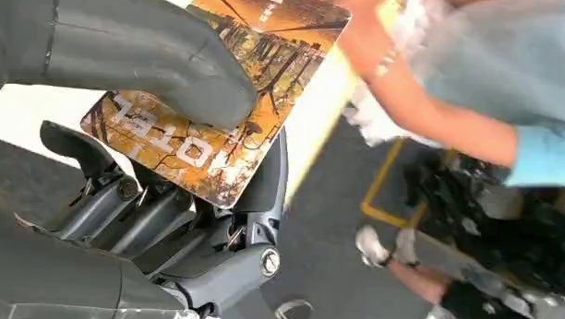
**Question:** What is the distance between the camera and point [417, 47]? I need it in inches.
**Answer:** 32.3

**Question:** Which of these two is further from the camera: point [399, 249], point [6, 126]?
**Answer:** point [399, 249]

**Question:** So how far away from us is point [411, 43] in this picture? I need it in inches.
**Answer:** 31.5

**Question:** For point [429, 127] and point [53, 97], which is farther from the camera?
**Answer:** point [429, 127]

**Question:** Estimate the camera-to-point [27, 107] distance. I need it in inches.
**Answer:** 12.9

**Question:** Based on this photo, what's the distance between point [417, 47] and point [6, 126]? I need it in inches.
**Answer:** 28.8

